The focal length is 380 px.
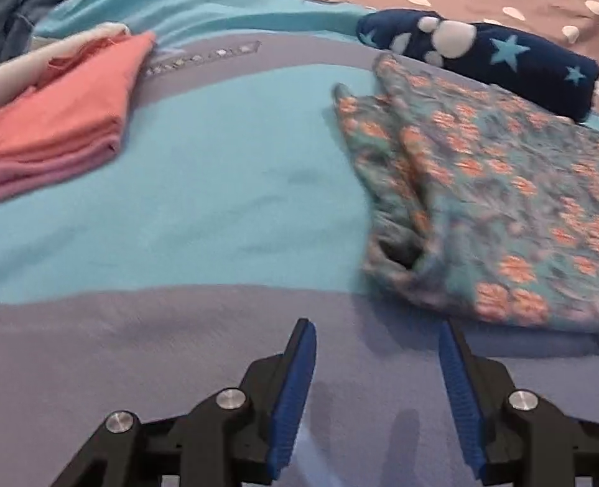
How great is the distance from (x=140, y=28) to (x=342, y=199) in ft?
1.810

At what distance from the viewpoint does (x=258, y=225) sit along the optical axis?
190 mm

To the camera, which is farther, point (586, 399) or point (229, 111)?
point (229, 111)

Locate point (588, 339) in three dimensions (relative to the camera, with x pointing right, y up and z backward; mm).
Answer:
(144, -52, -150)

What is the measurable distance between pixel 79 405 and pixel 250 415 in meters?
0.103

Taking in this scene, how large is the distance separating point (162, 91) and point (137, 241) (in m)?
0.250

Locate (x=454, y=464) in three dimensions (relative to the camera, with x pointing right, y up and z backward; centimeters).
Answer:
(5.1, -8.1, -11.3)

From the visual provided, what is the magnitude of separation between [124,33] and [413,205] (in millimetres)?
514

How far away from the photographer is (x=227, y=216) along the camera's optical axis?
0.196 meters

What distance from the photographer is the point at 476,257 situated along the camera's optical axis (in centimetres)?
16.3

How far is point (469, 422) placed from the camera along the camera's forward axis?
0.244 ft

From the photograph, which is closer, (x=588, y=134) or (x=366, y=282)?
(x=366, y=282)

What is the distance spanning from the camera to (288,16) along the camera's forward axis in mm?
529

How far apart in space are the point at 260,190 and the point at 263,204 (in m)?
0.013

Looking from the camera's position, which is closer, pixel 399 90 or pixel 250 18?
pixel 399 90

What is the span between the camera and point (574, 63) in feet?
1.146

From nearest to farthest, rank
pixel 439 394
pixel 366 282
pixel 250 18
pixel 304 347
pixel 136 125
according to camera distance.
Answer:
pixel 304 347, pixel 439 394, pixel 366 282, pixel 136 125, pixel 250 18

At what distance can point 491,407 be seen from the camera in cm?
7.1

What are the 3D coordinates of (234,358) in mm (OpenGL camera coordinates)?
(-27, -44, -143)

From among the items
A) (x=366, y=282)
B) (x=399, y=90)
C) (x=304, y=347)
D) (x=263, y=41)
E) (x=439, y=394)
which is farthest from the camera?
(x=263, y=41)

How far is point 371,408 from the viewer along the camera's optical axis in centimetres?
12.9

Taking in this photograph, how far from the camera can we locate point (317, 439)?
12.0 centimetres

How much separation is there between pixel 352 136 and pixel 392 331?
131mm
